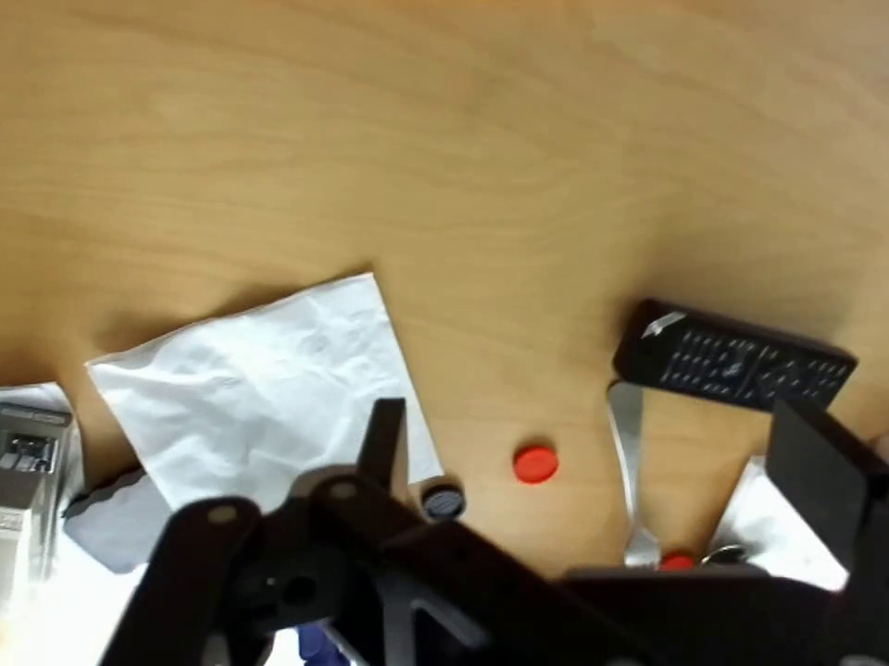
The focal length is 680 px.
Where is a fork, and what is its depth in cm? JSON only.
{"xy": [631, 471], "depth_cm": 48.6}
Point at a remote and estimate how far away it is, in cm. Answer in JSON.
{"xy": [733, 356], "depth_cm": 42.7}
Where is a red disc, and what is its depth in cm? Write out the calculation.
Pixel: (536, 464)
Opposite edges: (512, 471), (557, 453)
Span in the image = √((557 - 512)² + (471 - 453)²) = 48 px
Real span ≈ 3.3 cm
Depth = focal length × real span / span in the image = 680 × 3.3 / 48 = 46.8 cm
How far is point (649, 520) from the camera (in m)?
0.529
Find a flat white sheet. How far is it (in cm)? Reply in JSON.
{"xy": [255, 379], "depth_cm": 40.0}
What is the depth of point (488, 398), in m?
0.442
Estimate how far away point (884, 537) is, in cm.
9.4
